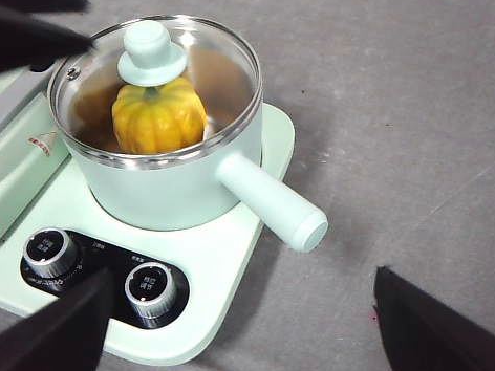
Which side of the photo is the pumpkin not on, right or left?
Right.
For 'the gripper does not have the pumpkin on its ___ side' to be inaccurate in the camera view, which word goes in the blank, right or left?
Left.
